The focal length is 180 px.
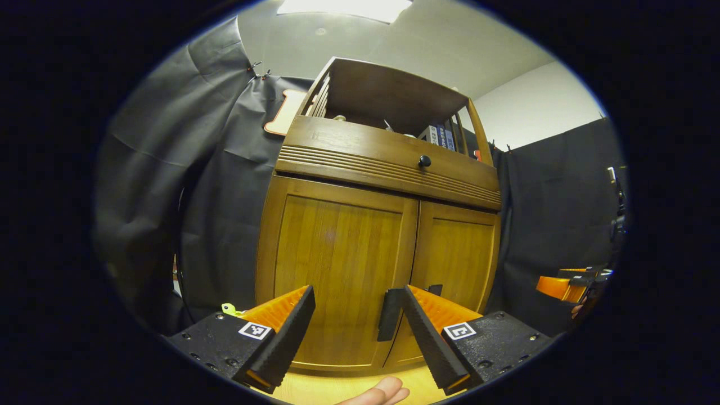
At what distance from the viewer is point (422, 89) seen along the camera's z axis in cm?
51.6

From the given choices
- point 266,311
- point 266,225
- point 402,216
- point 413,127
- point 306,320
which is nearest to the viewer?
point 266,311

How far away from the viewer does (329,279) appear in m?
0.255

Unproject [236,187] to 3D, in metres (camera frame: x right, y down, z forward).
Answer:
(-0.465, -0.077, 0.562)

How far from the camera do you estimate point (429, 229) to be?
308mm

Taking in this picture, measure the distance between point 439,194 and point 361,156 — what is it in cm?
16.9

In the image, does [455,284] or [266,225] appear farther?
[455,284]

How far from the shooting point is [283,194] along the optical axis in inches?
10.26

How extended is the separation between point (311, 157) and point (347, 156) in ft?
0.204

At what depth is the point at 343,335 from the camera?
23.8 centimetres

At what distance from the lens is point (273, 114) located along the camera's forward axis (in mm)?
665

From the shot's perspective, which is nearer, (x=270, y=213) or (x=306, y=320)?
(x=306, y=320)

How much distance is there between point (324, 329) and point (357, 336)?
0.062 meters

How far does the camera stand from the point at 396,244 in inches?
11.40

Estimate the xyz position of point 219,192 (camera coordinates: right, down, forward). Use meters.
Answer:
(-0.508, -0.055, 0.504)

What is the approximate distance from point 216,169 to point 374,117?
69.8cm

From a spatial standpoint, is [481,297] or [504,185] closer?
[481,297]

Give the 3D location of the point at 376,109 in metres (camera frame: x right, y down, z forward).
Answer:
(0.071, -0.471, 0.672)

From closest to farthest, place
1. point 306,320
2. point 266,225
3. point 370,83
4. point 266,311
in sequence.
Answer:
1. point 266,311
2. point 306,320
3. point 266,225
4. point 370,83

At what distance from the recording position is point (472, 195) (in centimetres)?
34.3

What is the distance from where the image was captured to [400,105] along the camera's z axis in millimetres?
623

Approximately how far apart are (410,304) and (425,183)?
0.852 feet

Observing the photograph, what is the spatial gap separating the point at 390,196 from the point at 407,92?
0.552 meters
